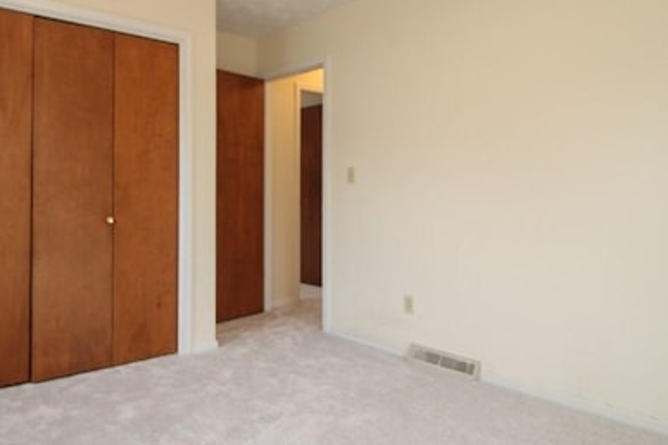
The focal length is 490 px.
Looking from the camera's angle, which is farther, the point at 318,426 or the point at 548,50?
the point at 548,50

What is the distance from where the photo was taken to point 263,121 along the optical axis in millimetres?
4307

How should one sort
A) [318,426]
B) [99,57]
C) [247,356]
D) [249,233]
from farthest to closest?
[249,233]
[247,356]
[99,57]
[318,426]

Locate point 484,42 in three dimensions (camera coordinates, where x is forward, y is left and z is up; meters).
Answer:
(2.98, -0.84, 1.05)

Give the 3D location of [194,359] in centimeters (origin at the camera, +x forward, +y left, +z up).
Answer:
(308, 91, -87)

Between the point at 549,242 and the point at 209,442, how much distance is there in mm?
1979

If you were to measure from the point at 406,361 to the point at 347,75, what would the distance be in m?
2.05

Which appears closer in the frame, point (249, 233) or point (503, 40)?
point (503, 40)

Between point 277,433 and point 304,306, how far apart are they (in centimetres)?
255

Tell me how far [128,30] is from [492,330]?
280 centimetres

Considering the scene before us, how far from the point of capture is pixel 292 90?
460 centimetres

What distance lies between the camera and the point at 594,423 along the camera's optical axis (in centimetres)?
257

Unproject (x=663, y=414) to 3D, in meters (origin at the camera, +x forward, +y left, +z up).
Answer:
(2.51, -1.44, -0.86)

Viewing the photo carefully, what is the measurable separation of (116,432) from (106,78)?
76.7 inches

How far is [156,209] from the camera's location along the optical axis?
3.04 m

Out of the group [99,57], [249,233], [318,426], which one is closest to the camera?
[318,426]

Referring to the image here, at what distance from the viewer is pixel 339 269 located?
3812 millimetres

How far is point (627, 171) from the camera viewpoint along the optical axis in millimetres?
2552

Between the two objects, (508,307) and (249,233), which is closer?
(508,307)

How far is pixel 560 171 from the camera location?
275cm

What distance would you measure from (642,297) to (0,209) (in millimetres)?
3200

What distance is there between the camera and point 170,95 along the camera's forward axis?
305 centimetres

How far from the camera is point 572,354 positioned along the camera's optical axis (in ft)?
9.06
